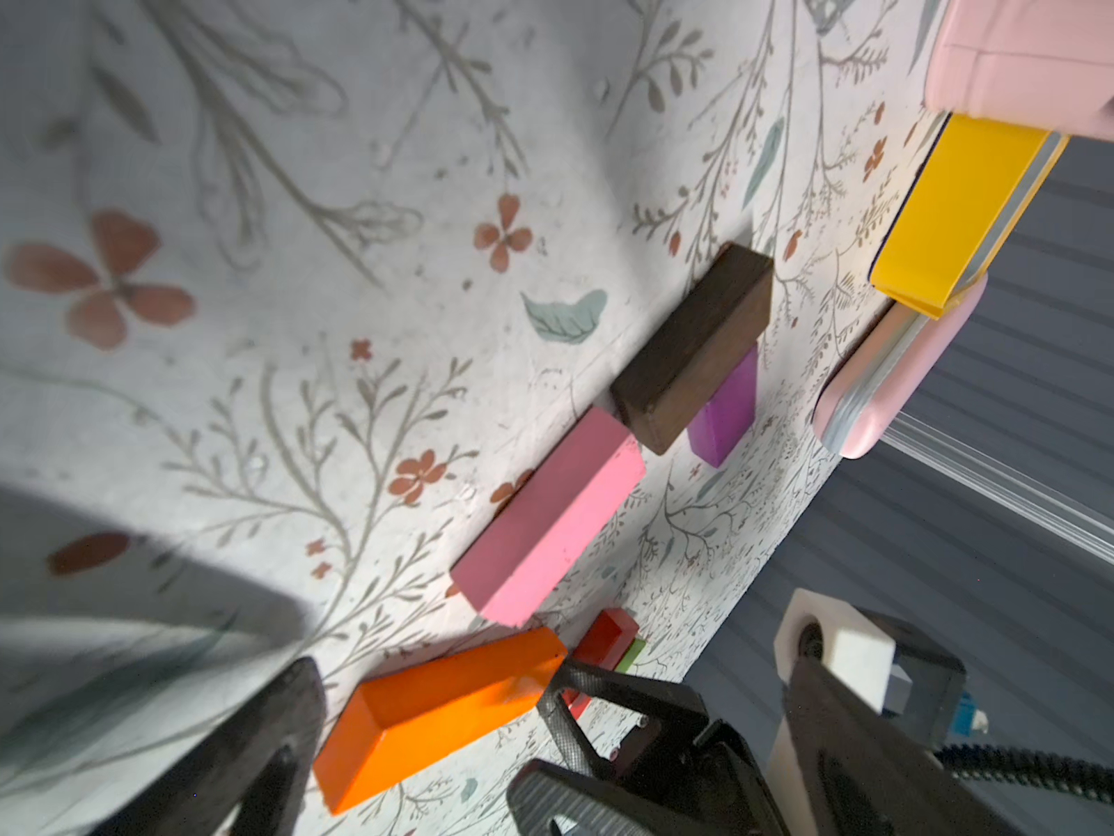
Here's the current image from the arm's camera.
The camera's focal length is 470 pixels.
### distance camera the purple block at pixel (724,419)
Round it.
About 7 inches.

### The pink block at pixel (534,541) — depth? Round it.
About 5 inches.

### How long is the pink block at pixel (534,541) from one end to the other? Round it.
About 2 inches.

